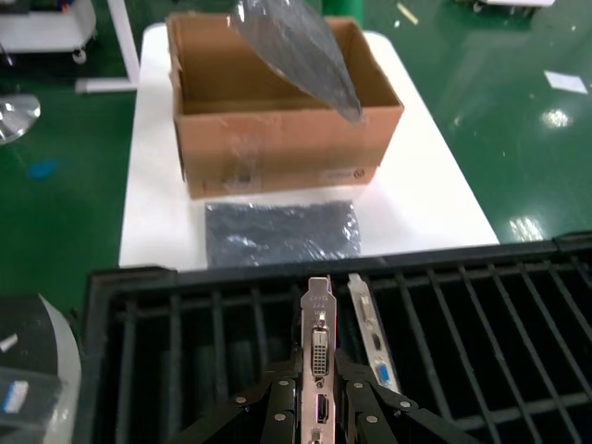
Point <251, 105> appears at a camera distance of 705 millimeters.
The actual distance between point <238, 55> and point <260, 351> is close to 504 millimeters.
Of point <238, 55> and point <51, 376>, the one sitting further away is point <51, 376>.
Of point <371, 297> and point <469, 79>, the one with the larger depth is point <469, 79>.
